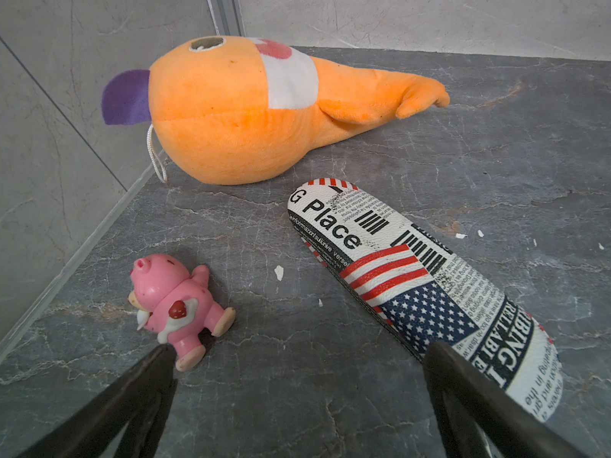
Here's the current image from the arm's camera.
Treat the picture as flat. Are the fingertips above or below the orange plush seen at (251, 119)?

The fingertips appear below the orange plush seen at (251, 119) in the picture.

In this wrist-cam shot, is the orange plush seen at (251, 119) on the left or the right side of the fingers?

Left, that's it.

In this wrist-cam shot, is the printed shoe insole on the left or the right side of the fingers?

Right, that's it.

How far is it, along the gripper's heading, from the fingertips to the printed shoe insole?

Roughly 4.3 centimeters.

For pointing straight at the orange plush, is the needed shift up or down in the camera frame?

I'd say up.

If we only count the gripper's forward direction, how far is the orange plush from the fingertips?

Around 9.9 centimeters forward.

